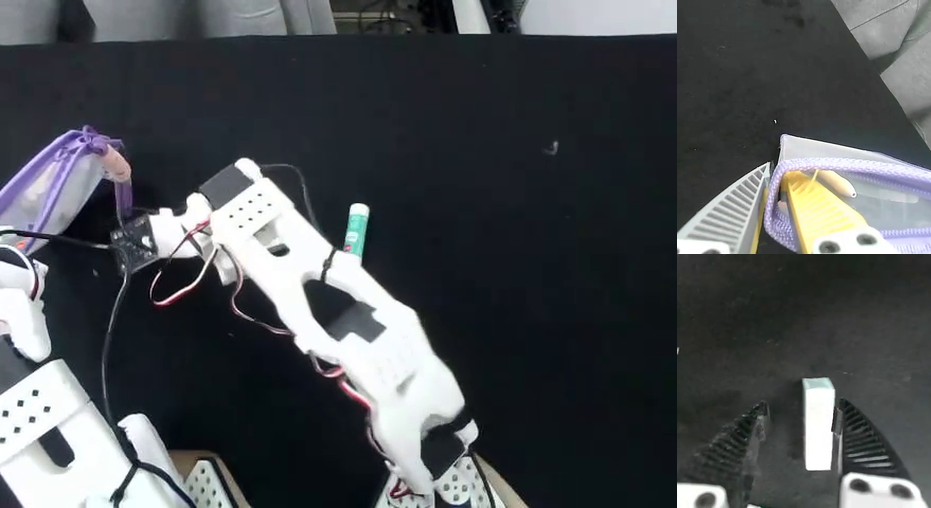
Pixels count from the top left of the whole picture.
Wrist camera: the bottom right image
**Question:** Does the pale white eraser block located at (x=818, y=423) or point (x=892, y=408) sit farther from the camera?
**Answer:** Point (x=892, y=408).

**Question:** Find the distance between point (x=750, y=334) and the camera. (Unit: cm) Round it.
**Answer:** Approx. 14 cm.

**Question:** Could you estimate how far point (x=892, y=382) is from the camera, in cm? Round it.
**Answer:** Approx. 16 cm.

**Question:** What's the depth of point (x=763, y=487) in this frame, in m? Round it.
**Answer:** Approx. 0.18 m.

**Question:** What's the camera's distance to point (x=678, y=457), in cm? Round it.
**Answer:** Approx. 16 cm.

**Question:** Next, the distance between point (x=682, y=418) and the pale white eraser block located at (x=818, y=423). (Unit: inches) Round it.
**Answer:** Approx. 3 in.

